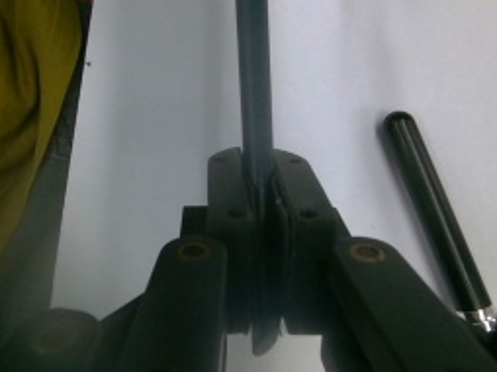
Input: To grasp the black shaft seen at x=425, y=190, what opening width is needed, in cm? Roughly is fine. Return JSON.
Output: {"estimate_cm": 1}
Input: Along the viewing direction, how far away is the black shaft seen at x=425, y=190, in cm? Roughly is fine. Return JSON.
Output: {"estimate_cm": 15}
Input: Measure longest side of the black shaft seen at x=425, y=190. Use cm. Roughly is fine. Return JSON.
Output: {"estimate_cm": 7}
